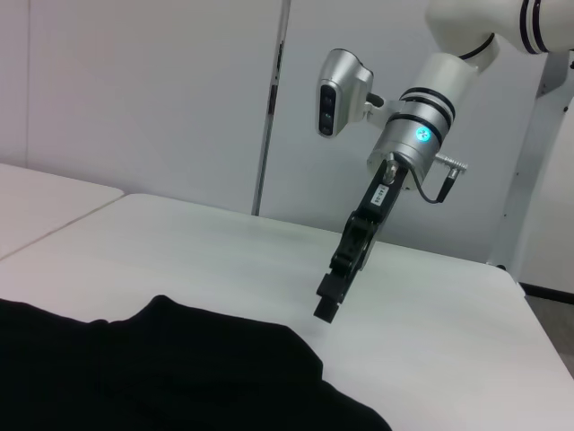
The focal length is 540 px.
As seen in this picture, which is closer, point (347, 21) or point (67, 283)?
point (67, 283)

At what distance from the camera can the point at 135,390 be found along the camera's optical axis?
0.386 meters

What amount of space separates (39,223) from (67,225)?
0.031m

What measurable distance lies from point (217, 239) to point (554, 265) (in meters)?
1.767

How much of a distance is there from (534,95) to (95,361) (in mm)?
636

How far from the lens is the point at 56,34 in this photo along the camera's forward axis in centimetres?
79.5

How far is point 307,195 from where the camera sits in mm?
812

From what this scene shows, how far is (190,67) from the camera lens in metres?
0.781

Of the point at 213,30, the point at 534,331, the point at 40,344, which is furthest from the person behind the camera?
the point at 213,30

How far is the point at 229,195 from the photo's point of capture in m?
0.828

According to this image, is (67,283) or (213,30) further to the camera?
(213,30)

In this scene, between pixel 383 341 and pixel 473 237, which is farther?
pixel 473 237

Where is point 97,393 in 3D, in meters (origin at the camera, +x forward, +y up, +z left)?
(0.376, -0.119, 0.125)

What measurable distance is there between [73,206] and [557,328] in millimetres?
1766

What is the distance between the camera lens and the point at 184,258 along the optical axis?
24.92 inches

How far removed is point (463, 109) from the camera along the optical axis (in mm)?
751

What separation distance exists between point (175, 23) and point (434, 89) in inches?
16.45

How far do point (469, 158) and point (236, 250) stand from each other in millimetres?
353

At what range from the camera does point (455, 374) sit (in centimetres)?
48.5

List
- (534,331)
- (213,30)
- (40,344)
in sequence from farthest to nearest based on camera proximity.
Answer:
(213,30), (534,331), (40,344)

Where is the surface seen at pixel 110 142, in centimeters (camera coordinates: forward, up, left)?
(83.0, 11.5, 25.7)

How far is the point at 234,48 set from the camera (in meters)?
0.764

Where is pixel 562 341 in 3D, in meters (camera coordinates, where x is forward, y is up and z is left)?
(1.832, -0.409, -0.936)
